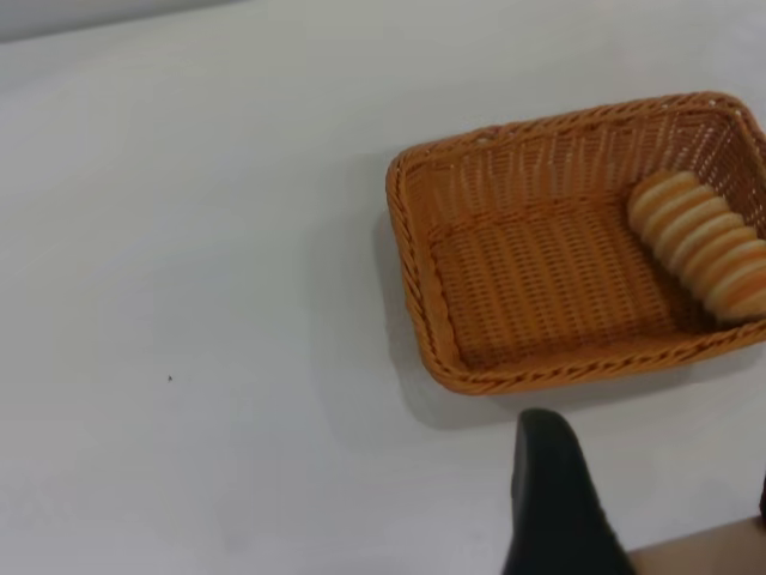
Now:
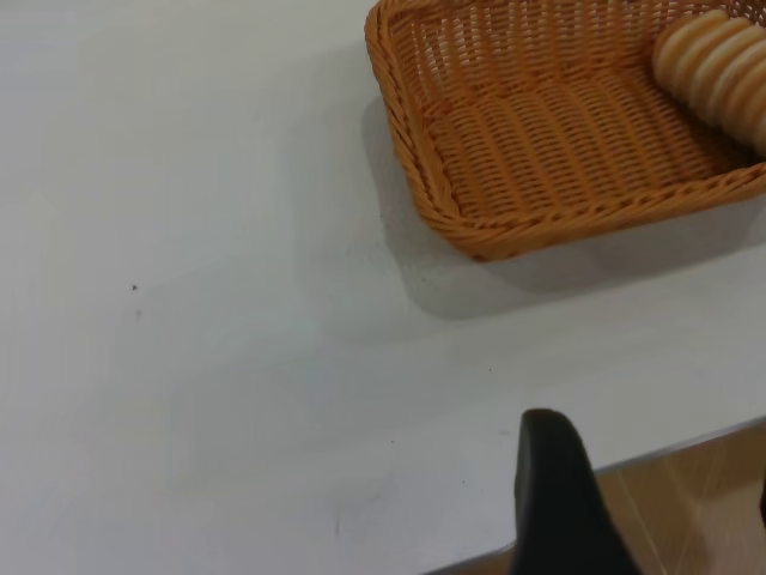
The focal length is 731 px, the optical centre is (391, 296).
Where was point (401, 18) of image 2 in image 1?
[417, 168]
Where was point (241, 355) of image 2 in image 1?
[259, 449]
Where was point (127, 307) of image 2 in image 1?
[161, 397]
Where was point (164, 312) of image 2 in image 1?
[194, 404]
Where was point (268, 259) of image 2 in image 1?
[286, 361]
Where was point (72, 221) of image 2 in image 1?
[113, 311]
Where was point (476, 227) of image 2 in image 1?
[470, 380]
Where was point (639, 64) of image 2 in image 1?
[617, 204]
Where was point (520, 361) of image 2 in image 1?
[495, 472]
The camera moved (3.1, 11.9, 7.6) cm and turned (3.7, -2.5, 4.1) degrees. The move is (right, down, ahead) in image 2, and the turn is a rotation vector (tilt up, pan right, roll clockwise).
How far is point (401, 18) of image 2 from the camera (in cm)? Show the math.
In image 1: (417, 168)
Lens distortion: small
Corrected for the turn = (417, 168) rotated by (-3.7, 2.5, -4.1) degrees = (441, 213)
Parallax in y = 213 - 18 = 195 px
Pixels from centre = 213 - 296 = -83 px
Depth = (focal length × move down - pixels from centre × move ahead) / parallax = (731 × 11.9 - (-83) × 7.6) / 195 = (8698.9 - (-630.8)) / 195 = 9329.7 / 195 = 47.8 cm
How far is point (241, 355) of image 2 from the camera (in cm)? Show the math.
In image 1: (259, 449)
Lens distortion: small
Corrected for the turn = (259, 449) rotated by (-3.7, 2.5, -4.1) degrees = (303, 506)
Parallax in y = 506 - 355 = 151 px
Pixels from centre = 506 - 296 = 210 px
Depth = (focal length × move down - pixels from centre × move ahead) / parallax = (731 × 11.9 - 210 × 7.6) / 151 = (8698.9 - 1596) / 151 = 7102.9 / 151 = 47.0 cm
